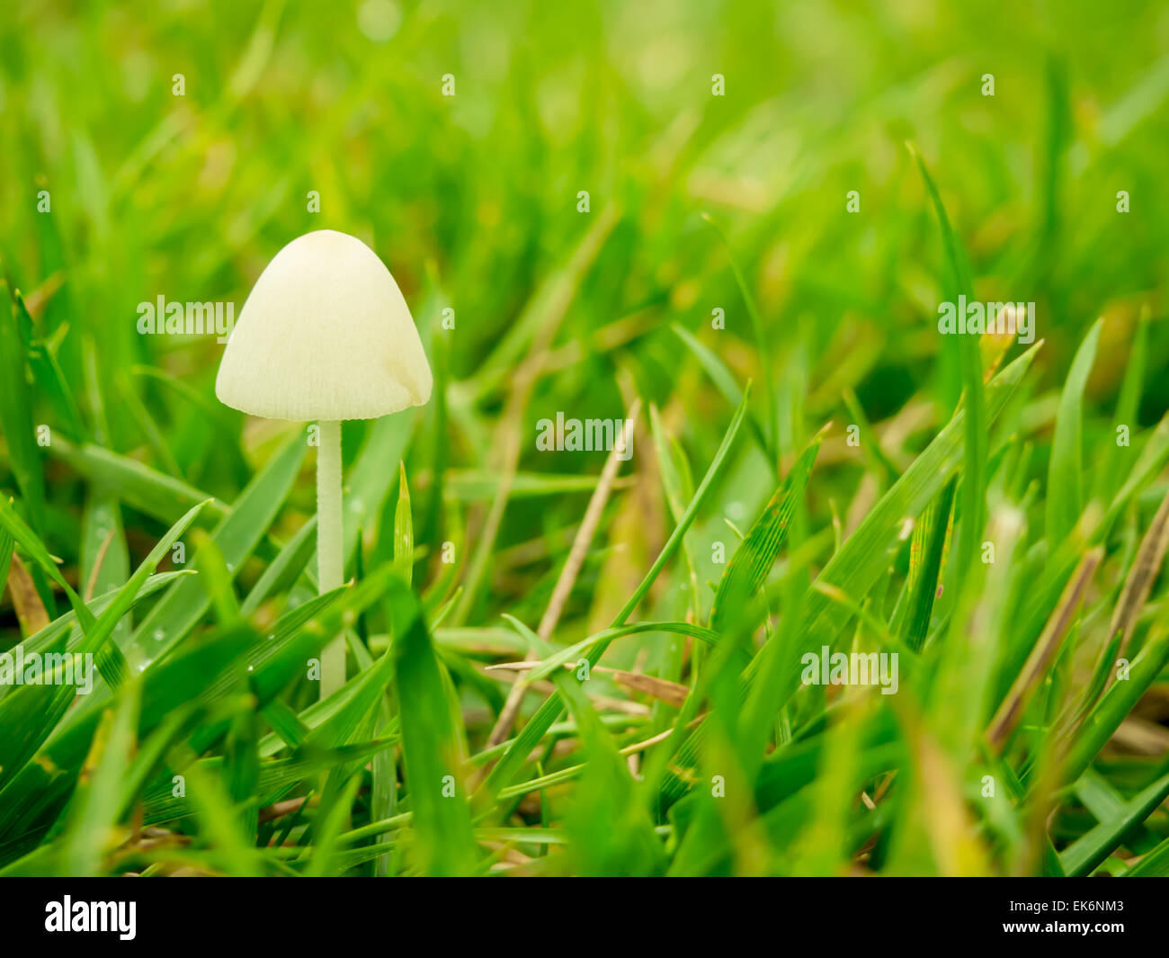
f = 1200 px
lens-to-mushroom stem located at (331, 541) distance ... 109 mm.
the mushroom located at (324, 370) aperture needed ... 18 mm.
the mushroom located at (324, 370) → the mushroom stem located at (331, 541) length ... 17 mm.
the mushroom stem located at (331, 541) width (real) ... 2 mm.
